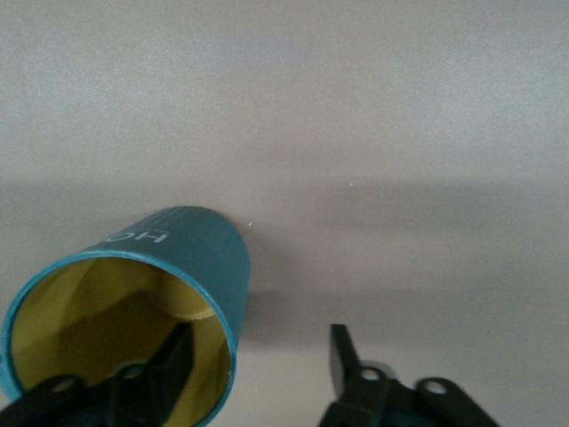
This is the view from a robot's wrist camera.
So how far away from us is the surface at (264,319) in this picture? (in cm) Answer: 22.5 cm or so.
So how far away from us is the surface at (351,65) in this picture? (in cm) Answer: It's about 18.9 cm away.
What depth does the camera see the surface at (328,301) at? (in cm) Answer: I'd estimate 22.2 cm.
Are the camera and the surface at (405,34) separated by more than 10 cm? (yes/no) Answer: yes
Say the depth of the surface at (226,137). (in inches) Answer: It's roughly 7.8 in from the lens.
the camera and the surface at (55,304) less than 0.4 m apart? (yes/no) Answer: yes
